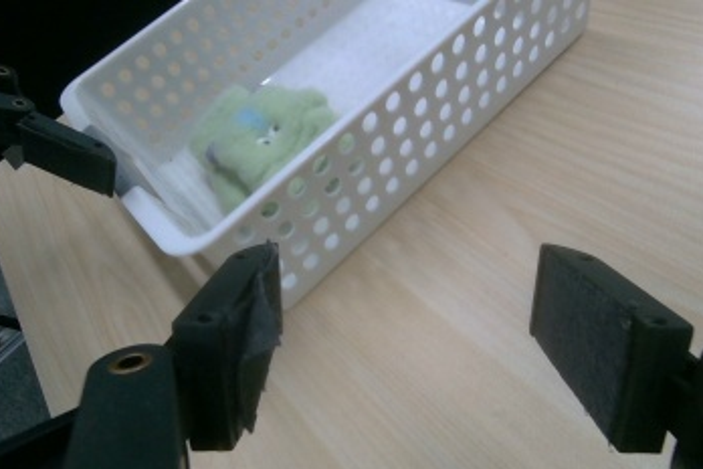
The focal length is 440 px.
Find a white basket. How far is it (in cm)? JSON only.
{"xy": [419, 65], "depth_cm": 19.6}
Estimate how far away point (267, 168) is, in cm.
23.9
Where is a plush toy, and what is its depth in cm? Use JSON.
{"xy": [259, 126], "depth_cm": 26.1}
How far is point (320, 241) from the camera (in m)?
0.222
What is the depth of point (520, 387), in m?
0.189
